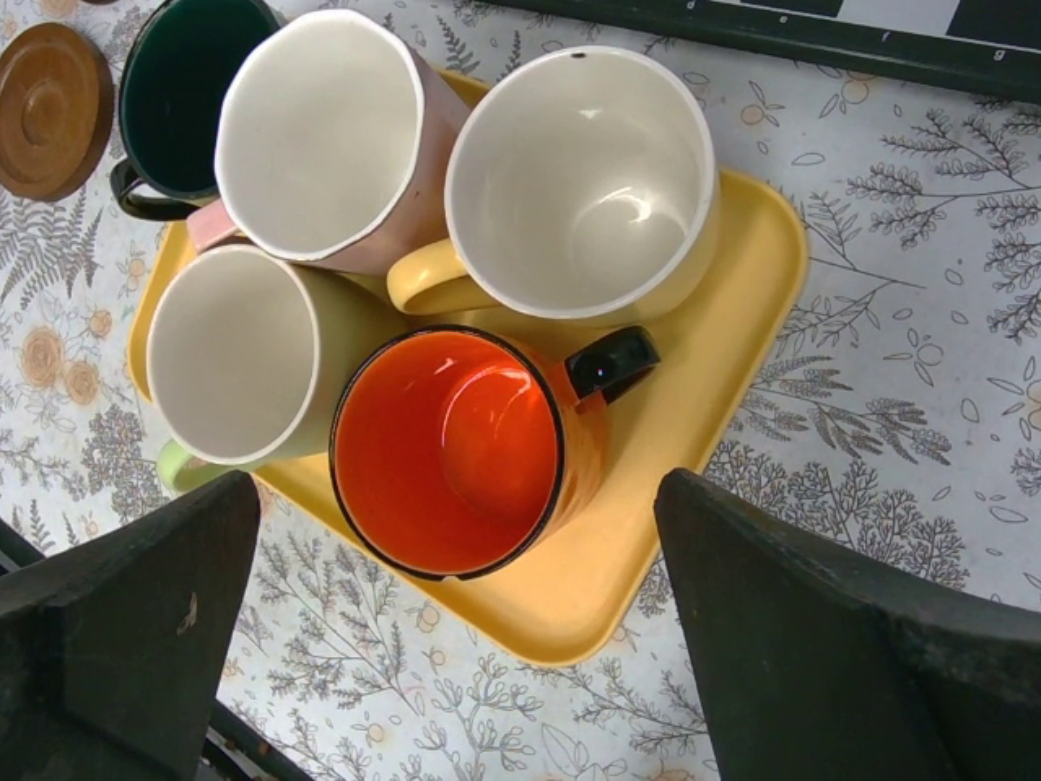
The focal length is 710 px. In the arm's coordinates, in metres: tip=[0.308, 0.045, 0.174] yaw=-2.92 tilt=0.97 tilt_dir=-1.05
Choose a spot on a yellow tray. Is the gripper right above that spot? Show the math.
Yellow tray: pixel (547, 606)
Spot straight below the gripper: (569, 462)
Gap right in the image ≈ -0.032 m
Gap up in the image ≈ -0.069 m
Image right, in the arm's axes = (cos(yaw), sin(yaw)) = (cos(-2.92), sin(-2.92)) = (-0.976, -0.220)
Image up, in the arm's axes = (-sin(yaw), cos(yaw)) = (0.220, -0.976)
Move = gap right · image right + gap up · image up = -0.032 · (-0.976, -0.220) + (-0.069) · (0.220, -0.976) = (0.016, 0.074) m
New position = tip + move = (0.308, 0.045) + (0.016, 0.074) = (0.324, 0.119) m
Distance to move = √(0.016² + 0.074²) = 0.076 m
Lined up (within 0.02 m)? 0.076 ≥ 0.02, so no
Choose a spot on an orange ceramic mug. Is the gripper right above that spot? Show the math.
Orange ceramic mug: pixel (470, 422)
Spot straight below the gripper: (569, 462)
Gap right in the image ≈ -0.064 m
Gap up in the image ≈ 0.013 m
Image right, in the arm's axes = (cos(yaw), sin(yaw)) = (cos(-2.92), sin(-2.92)) = (-0.976, -0.220)
Image up, in the arm's axes = (-sin(yaw), cos(yaw)) = (0.220, -0.976)
Move = gap right · image right + gap up · image up = -0.064 · (-0.976, -0.220) + 0.013 · (0.220, -0.976) = (0.065, 0.001) m
New position = tip + move = (0.308, 0.045) + (0.065, 0.001) = (0.373, 0.046) m
Distance to move = √(0.065² + 0.001²) = 0.065 m
Lined up (within 0.02 m)? 0.065 ≥ 0.02, so no
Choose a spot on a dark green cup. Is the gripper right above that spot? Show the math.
Dark green cup: pixel (202, 33)
Spot straight below the gripper: (569, 462)
Gap right in the image ≈ -0.158 m
Gap up in the image ≈ 0.181 m
Image right, in the arm's axes = (cos(yaw), sin(yaw)) = (cos(-2.92), sin(-2.92)) = (-0.976, -0.220)
Image up, in the arm's axes = (-sin(yaw), cos(yaw)) = (0.220, -0.976)
Move = gap right · image right + gap up · image up = -0.158 · (-0.976, -0.220) + 0.181 · (0.220, -0.976) = (0.194, -0.142) m
New position = tip + move = (0.308, 0.045) + (0.194, -0.142) = (0.502, -0.097) m
Distance to move = √(0.194² + (-0.142)²) = 0.240 m
Lined up (within 0.02 m)? 0.240 ≥ 0.02, so no
